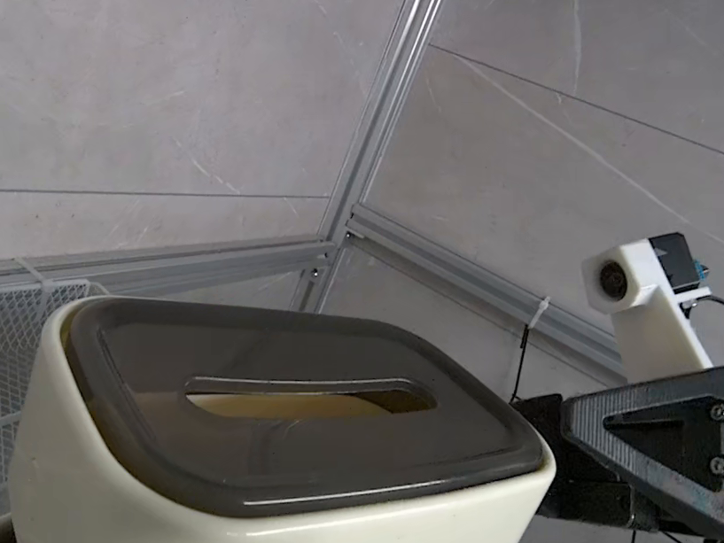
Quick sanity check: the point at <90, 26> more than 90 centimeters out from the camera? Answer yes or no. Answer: No.
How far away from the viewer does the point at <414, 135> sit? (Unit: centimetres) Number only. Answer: 78.7
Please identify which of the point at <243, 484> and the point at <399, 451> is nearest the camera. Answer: point at <243, 484>
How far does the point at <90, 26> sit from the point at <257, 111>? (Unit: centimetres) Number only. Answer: 21.3
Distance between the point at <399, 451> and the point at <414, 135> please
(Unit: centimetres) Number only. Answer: 62.7
